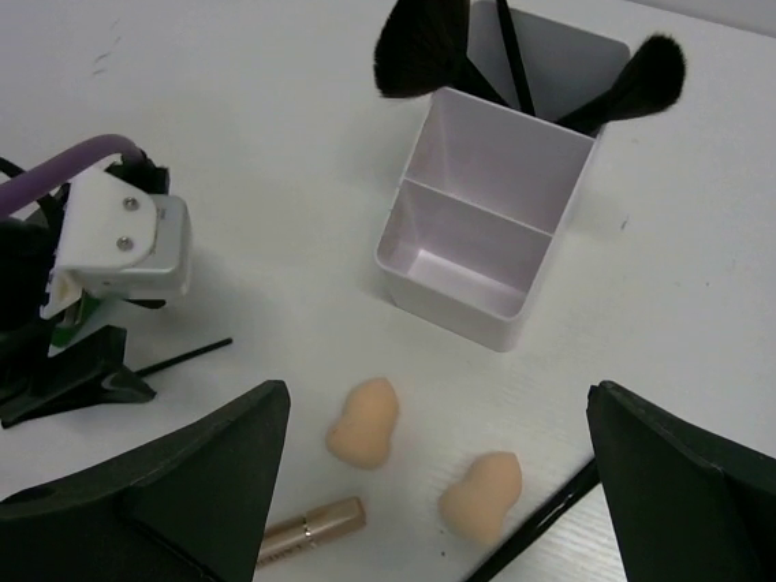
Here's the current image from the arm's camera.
**Question:** Compared with the black brush @ (525, 533), is the rose-gold tube @ (312, 526) on the right or the left in the picture?
A. left B. right
**Answer:** A. left

**Question:** From the camera's view, to reach the white box @ (478, 227), which way must the rose-gold tube @ (312, 526) travel horizontally?
A. left B. right
**Answer:** B. right

**Question:** The black brush @ (525, 533) won't move. To reach it, does the white box @ (478, 227) go up or down in the image?
A. up B. down
**Answer:** B. down

